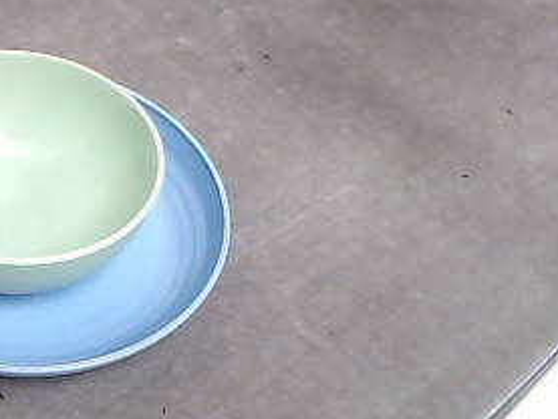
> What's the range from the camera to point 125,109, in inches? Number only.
18.3
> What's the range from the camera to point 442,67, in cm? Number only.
64.2
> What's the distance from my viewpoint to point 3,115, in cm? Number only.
47.2
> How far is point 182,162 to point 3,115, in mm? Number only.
98
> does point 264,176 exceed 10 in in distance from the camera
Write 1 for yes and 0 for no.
1
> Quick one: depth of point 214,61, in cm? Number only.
58.5
